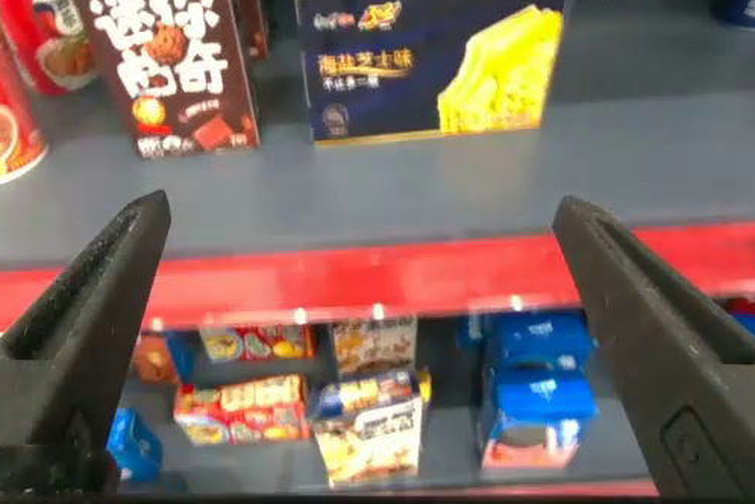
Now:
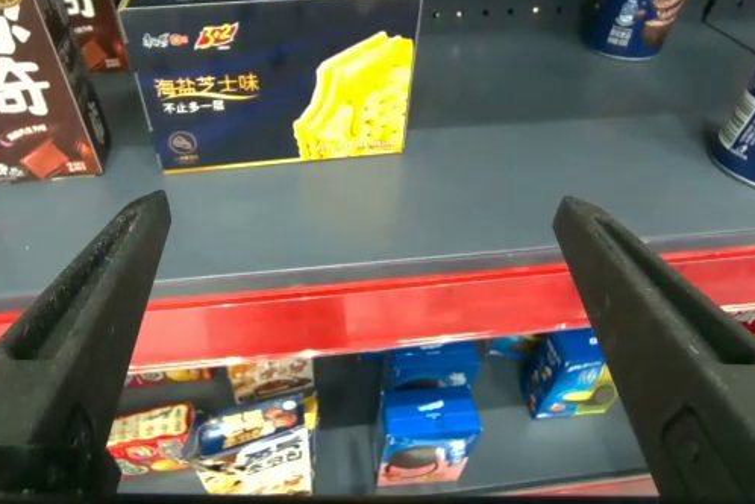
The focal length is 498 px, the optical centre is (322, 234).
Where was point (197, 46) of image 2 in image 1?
[361, 24]
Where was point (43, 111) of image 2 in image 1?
[218, 89]
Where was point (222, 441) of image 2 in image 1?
[340, 405]
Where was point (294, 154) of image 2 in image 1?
[435, 126]
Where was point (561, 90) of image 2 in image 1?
[694, 64]
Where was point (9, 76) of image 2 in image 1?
[196, 57]
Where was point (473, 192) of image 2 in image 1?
[613, 161]
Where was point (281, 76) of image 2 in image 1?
[432, 52]
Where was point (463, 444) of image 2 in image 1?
[575, 425]
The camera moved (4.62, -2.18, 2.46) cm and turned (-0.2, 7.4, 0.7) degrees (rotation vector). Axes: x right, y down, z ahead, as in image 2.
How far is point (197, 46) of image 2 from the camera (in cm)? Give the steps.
Same point in image 1: (361, 24)
Lens distortion: small
Without the rotation = (361, 24) rotated by (0.2, -7.4, -0.7) degrees = (294, 22)
Parallax in x = 294 - 197 = 97 px
Pixels from centre = 294 - 322 = -28 px
Depth = (focal length · move right - pixels from centre · move ahead) / parallax = (498 · 4.62 - (-28) · 2.46) / 97 = (2300.76 - (-68.88)) / 97 = 2369.64 / 97 = 24.4 cm
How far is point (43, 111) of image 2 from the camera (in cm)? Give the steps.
Same point in image 1: (218, 89)
Lens distortion: small
Without the rotation = (218, 89) rotated by (0.2, -7.4, -0.7) degrees = (147, 83)
Parallax in x = 147 - 43 = 104 px
Pixels from centre = 147 - 322 = -175 px
Depth = (focal length · move right - pixels from centre · move ahead) / parallax = (498 · 4.62 - (-175) · 2.46) / 104 = (2300.76 - (-430.5)) / 104 = 2731.26 / 104 = 26.3 cm
